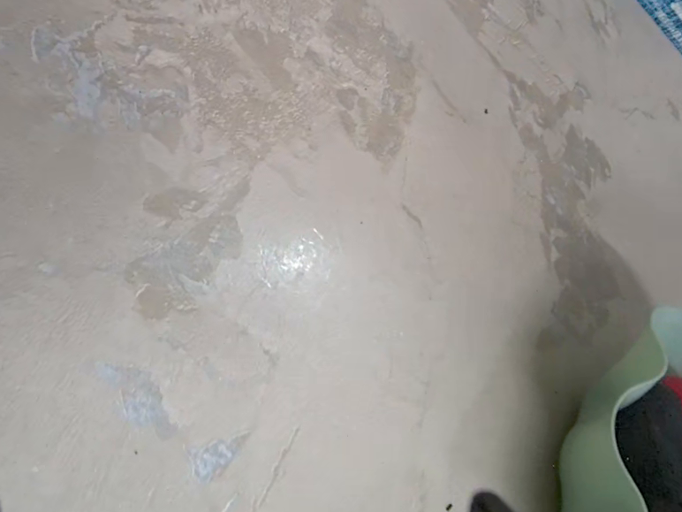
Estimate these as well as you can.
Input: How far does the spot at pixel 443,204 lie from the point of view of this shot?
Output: 36.0 cm
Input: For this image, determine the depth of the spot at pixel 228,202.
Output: 25.9 cm
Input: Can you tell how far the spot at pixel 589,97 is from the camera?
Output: 49.8 cm
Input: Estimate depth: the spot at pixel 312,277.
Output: 28.7 cm
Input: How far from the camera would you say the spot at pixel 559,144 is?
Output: 45.7 cm
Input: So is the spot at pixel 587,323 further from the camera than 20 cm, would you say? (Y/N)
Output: Y
